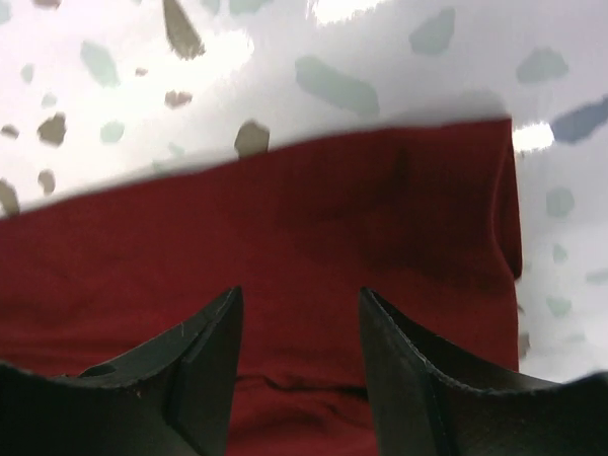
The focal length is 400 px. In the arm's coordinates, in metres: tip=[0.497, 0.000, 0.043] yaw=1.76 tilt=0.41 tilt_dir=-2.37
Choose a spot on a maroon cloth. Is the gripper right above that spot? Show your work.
Maroon cloth: at (275, 243)
Spot straight below the gripper: (317, 253)
Error right in the image ~ -0.019 m
Error up in the image ~ 0.004 m
Image right, in the arm's axes = (cos(yaw), sin(yaw)) = (cos(1.76), sin(1.76)) = (-0.188, 0.982)
Image up, in the arm's axes = (-sin(yaw), cos(yaw)) = (-0.982, -0.188)
Move = error right * image right + error up * image up = -0.019 * (-0.188, 0.982) + 0.004 * (-0.982, -0.188) = (0.000, -0.019) m
Target = tip + move = (0.497, 0.000) + (0.000, -0.019) = (0.497, -0.019) m
Length of the move = sqrt(0.000**2 + (-0.019)**2) = 0.019 m
Lined up (within 0.02 m)? 0.019 < 0.02, so yes
